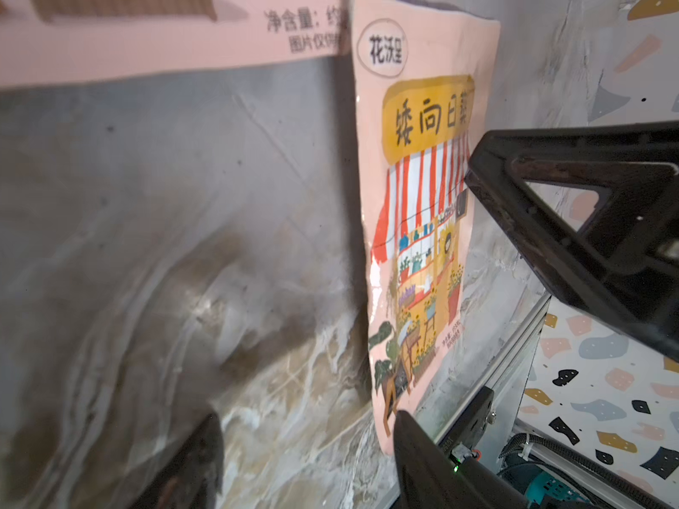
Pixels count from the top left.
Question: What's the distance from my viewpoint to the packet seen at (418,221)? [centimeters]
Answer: about 14 cm

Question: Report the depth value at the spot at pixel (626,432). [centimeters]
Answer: about 45 cm

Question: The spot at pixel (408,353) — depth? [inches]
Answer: about 6 in

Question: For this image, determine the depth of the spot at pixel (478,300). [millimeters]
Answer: about 239 mm

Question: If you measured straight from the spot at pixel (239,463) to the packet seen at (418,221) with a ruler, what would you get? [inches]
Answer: about 5 in

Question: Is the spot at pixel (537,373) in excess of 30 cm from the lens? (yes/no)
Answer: yes

